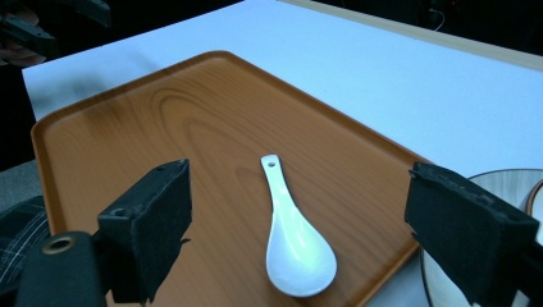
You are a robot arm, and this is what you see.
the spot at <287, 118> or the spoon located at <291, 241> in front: spoon located at <291, 241>
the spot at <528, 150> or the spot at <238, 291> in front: spot at <238, 291>
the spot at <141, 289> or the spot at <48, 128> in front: spot at <141, 289>
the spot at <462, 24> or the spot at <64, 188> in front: spot at <64, 188>
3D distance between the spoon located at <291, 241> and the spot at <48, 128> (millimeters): 331
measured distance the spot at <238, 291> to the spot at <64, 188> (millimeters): 202
